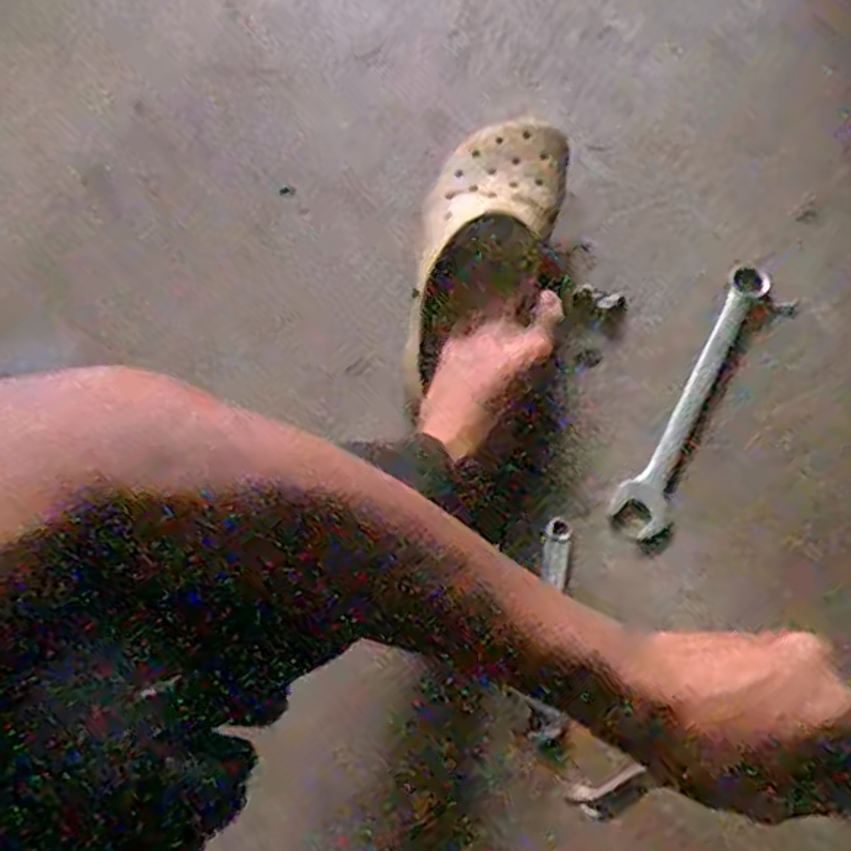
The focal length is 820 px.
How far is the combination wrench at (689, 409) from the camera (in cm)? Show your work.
Edge pixels: (760, 269), (628, 536)
Physical size across the line of sight ≈ 23.4 cm
Apparent size = √((760 - 628)² + (536 - 269)²) = 298 px
Depth = focal length · physical size / apparent size = 820 · 23.4 / 298 = 64.4 cm
